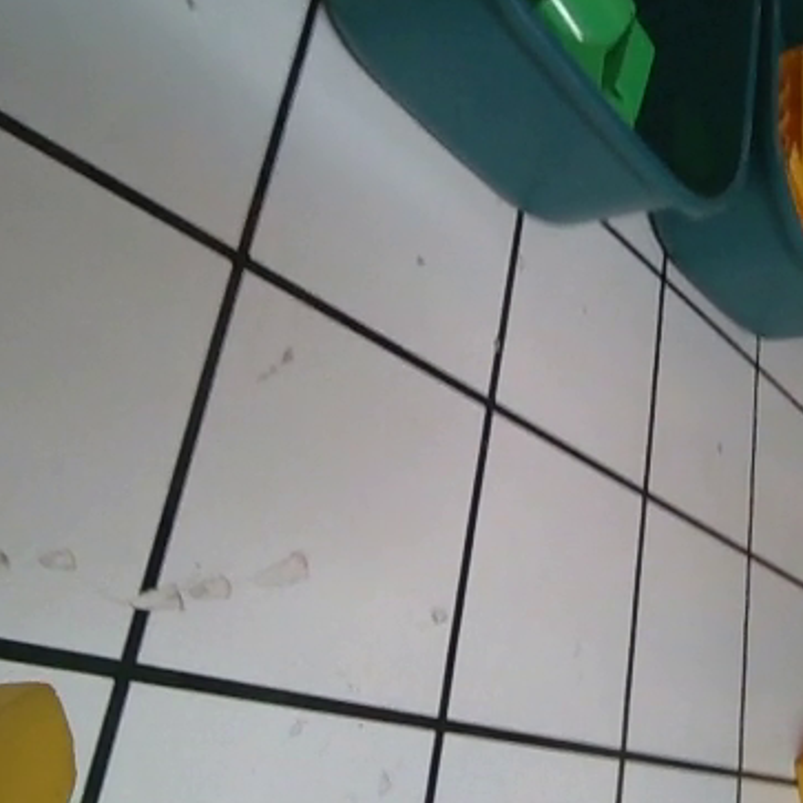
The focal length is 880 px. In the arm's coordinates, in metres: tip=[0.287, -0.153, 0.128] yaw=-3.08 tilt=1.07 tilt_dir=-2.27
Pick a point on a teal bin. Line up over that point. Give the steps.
Teal bin: pixel (430, 7)
Spot straight below the gripper: (11, 676)
Gap right in the image ≈ 0.065 m
Gap up in the image ≈ 0.164 m
Image right, in the arm's axes = (cos(yaw), sin(yaw)) = (cos(-3.08), sin(-3.08)) = (-0.998, -0.062)
Image up, in the arm's axes = (-sin(yaw), cos(yaw)) = (0.062, -0.998)
Move = gap right * image right + gap up * image up = 0.065 * (-0.998, -0.062) + 0.164 * (0.062, -0.998) = (-0.055, -0.168) m
New position = tip + move = (0.287, -0.153) + (-0.055, -0.168) = (0.232, -0.321) m
Distance to move = sqrt((-0.055)^2 + (-0.168)^2) = 0.177 m
Lined up already (within 0.02 m)? 0.177 >= 0.02, so no
